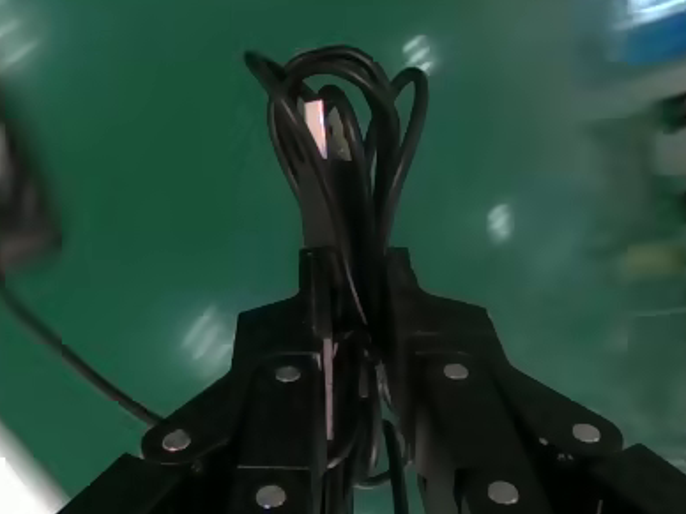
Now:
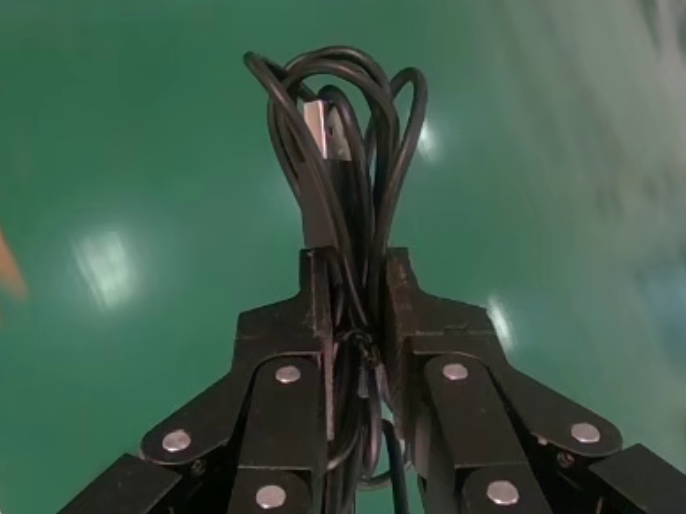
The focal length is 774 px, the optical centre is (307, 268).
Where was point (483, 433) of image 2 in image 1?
on the gripper
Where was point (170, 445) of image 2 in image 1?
on the gripper
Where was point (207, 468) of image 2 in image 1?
on the gripper
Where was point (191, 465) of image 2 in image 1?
on the gripper
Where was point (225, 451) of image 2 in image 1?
on the gripper
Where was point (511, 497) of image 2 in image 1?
on the gripper
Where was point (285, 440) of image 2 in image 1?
on the gripper
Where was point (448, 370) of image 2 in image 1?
on the gripper
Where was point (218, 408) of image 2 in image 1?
on the gripper
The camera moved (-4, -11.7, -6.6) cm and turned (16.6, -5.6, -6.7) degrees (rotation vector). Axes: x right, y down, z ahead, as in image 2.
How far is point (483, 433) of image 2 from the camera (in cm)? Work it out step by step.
Match in image 1: it moves with the camera, so can't triangulate
Depth ≈ 10.1 cm
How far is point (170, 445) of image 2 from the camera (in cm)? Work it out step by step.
Match in image 1: it moves with the camera, so can't triangulate
Depth ≈ 10.1 cm
